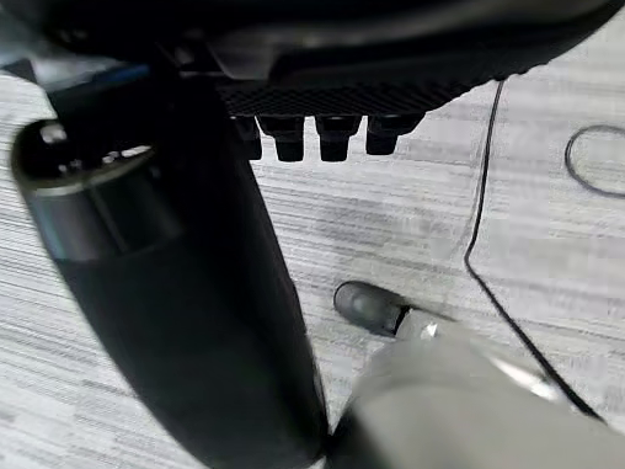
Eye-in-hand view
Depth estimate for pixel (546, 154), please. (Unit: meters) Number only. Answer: 0.598
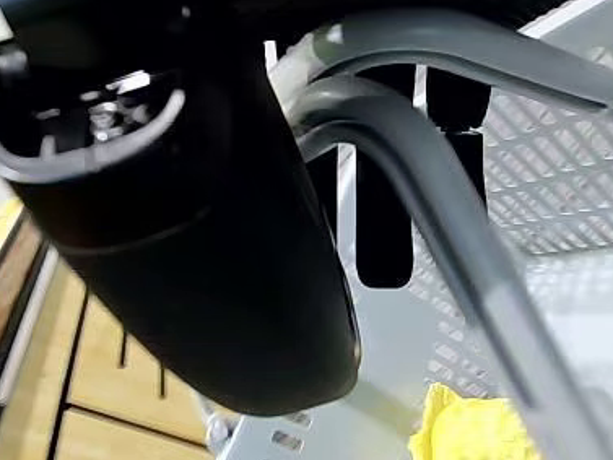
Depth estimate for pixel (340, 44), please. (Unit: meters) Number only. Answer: 0.075
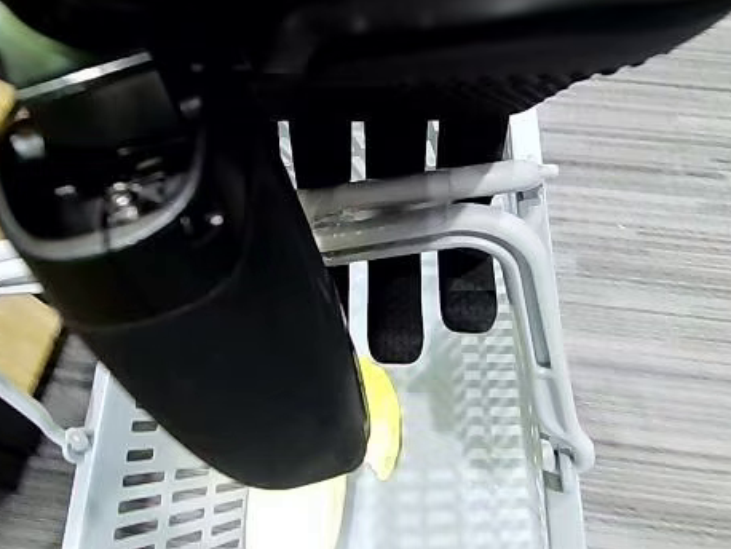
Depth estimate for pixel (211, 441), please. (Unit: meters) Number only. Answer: 0.082
